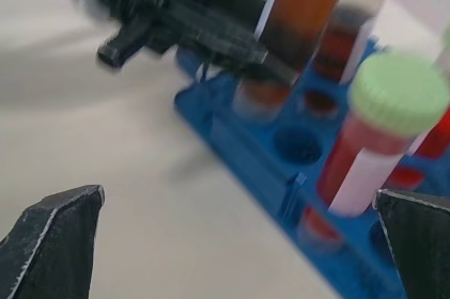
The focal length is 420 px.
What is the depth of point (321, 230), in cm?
21.3
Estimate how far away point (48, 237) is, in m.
0.069
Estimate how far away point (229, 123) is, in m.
0.238
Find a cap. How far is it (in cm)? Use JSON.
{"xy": [401, 94], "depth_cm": 14.5}
